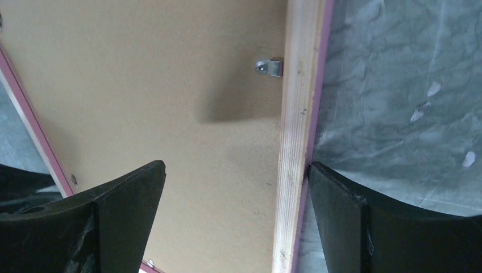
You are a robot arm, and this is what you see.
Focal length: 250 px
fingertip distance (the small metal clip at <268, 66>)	0.061 meters.
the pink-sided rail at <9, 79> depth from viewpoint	0.281 meters.
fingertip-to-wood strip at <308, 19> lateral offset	0.034 meters right.
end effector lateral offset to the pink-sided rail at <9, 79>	0.266 meters left.
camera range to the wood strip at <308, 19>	0.111 meters.
